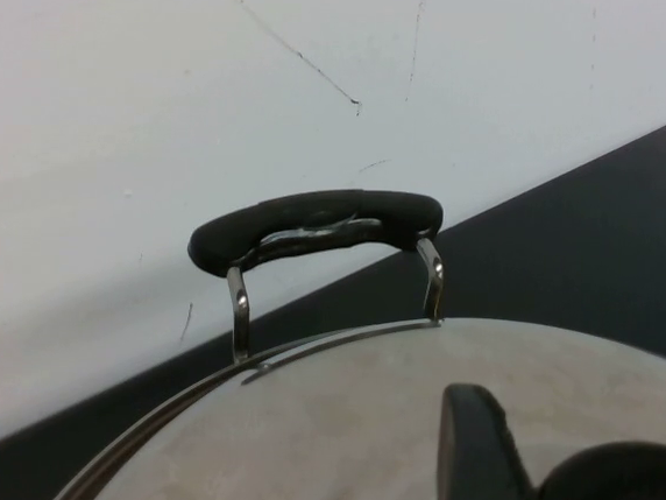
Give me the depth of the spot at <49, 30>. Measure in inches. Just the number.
11

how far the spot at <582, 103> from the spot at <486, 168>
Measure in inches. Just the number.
4

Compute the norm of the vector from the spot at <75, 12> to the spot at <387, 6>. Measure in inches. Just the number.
6

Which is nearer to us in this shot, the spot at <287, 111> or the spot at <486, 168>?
spot at <287, 111>

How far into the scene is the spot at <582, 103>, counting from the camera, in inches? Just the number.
21

